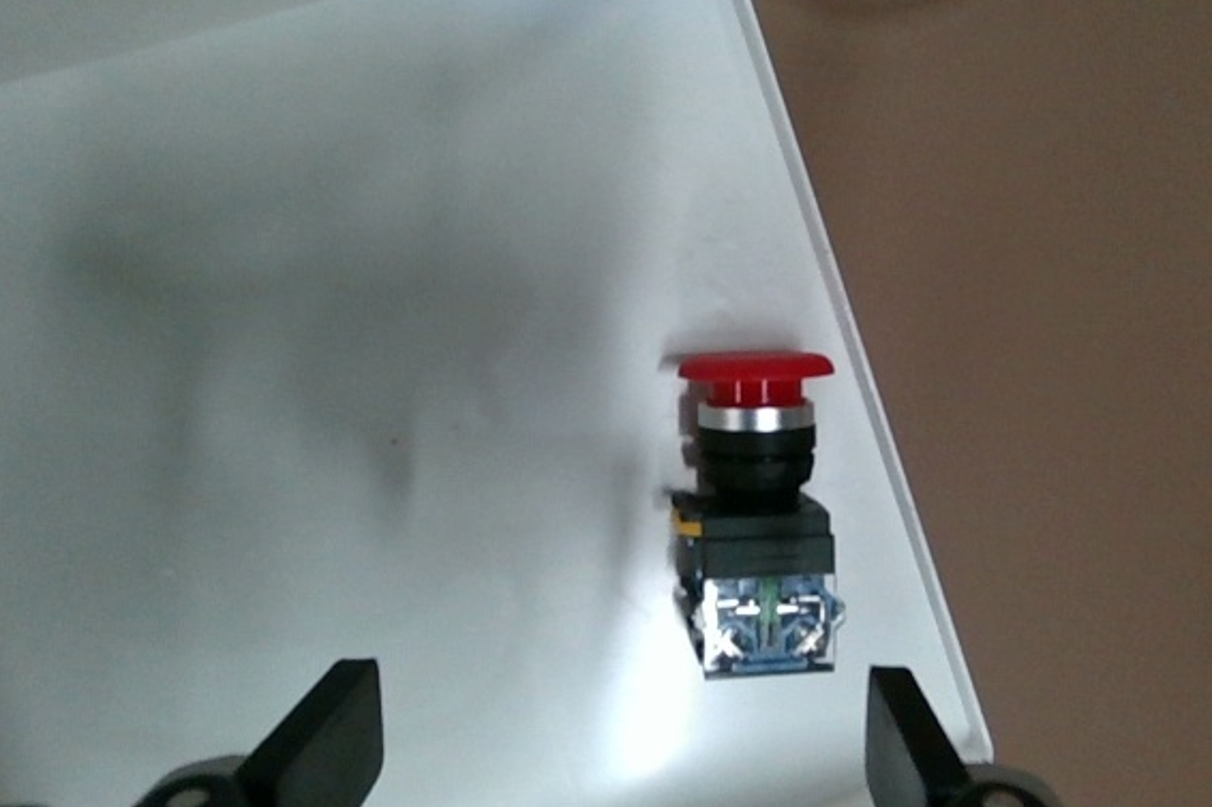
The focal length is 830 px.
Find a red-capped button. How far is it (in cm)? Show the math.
Pixel: (746, 379)
Edge pixels: (756, 352), (758, 405)
Span in the image = √((758 − 756)² + (405 − 352)²) = 53 px
Actual span ≈ 1.3 cm
Depth = focal length × actual span / span in the image = 830 × 1.3 / 53 = 20.4 cm
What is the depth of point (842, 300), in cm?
22.2
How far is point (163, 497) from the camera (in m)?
0.21
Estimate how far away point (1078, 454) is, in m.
0.37
